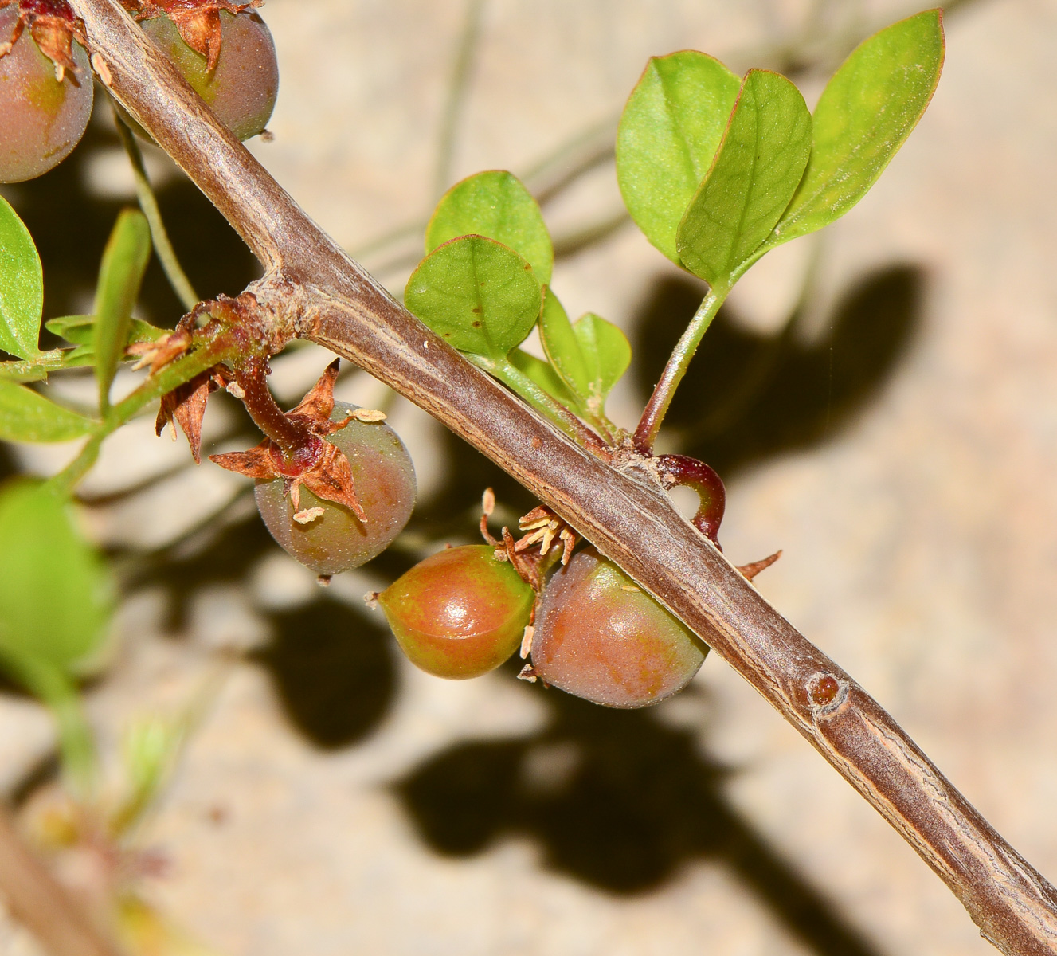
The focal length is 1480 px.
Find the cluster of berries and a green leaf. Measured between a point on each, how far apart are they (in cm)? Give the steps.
Cluster of berries: at (466, 578), depth ≈ 7.7 cm
Green leaf: at (865, 119), depth ≈ 7.9 cm
Offset across the image ≈ 3.2 cm
Depth offset = 7.9 - 7.7 = 0.2 cm
Distance = √(offset across the image² + depth offset²) = √(3.2² + 0.2²) = 3.2 cm
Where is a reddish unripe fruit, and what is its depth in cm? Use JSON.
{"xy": [610, 639], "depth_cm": 7.7}
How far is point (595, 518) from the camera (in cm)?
7.6
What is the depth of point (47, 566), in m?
0.050
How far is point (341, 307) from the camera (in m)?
0.074
